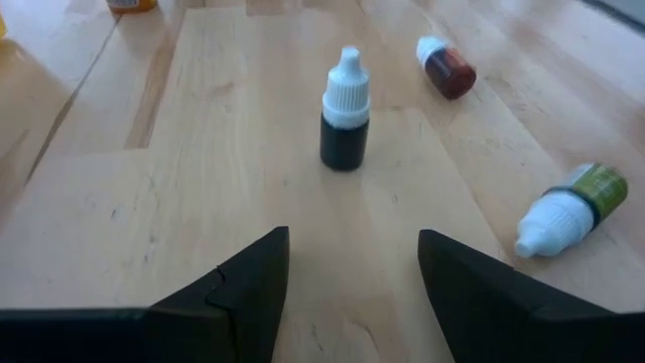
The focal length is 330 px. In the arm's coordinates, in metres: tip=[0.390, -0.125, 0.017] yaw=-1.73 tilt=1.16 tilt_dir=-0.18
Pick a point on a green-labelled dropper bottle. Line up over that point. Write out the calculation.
Green-labelled dropper bottle: pixel (569, 206)
Spot straight below the gripper: (354, 248)
Gap right in the picture ≈ 0.069 m
Gap up in the picture ≈ 0.005 m
Picture right, in the arm's axes = (cos(yaw), sin(yaw)) = (cos(-1.73), sin(-1.73)) = (-0.159, -0.987)
Picture up, in the arm's axes = (-sin(yaw), cos(yaw)) = (0.987, -0.159)
Move = gap right * picture right + gap up * picture up = 0.069 * (-0.159, -0.987) + 0.005 * (0.987, -0.159) = (-0.006, -0.069) m
New position = tip + move = (0.390, -0.125) + (-0.006, -0.069) = (0.384, -0.194) m
Distance to move = sqrt((-0.006)^2 + (-0.069)^2) = 0.069 m
Lined up before moving (within 0.02 m)? 0.069 >= 0.02, so no
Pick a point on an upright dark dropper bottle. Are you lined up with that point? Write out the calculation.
Upright dark dropper bottle: pixel (345, 112)
Spot straight below the gripper: (354, 248)
Gap right in the picture ≈ -0.005 m
Gap up in the picture ≈ 0.035 m
Picture right, in the arm's axes = (cos(yaw), sin(yaw)) = (cos(-1.73), sin(-1.73)) = (-0.159, -0.987)
Picture up, in the arm's axes = (-sin(yaw), cos(yaw)) = (0.987, -0.159)
Move = gap right * picture right + gap up * picture up = -0.005 * (-0.159, -0.987) + 0.035 * (0.987, -0.159) = (0.035, -0.001) m
New position = tip + move = (0.390, -0.125) + (0.035, -0.001) = (0.425, -0.126) m
Distance to move = sqrt(0.035^2 + (-0.001)^2) = 0.035 m
Lined up (within 0.02 m)? 0.035 >= 0.02, so no
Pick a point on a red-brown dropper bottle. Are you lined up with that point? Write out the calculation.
Red-brown dropper bottle: pixel (445, 69)
Spot straight below the gripper: (354, 248)
Gap right in the picture ≈ 0.050 m
Gap up in the picture ≈ 0.093 m
Picture right, in the arm's axes = (cos(yaw), sin(yaw)) = (cos(-1.73), sin(-1.73)) = (-0.159, -0.987)
Picture up, in the arm's axes = (-sin(yaw), cos(yaw)) = (0.987, -0.159)
Move = gap right * picture right + gap up * picture up = 0.050 * (-0.159, -0.987) + 0.093 * (0.987, -0.159) = (0.084, -0.064) m
New position = tip + move = (0.390, -0.125) + (0.084, -0.064) = (0.474, -0.189) m
Distance to move = sqrt(0.084^2 + (-0.064)^2) = 0.106 m
Lined up (within 0.02 m)? 0.106 >= 0.02, so no
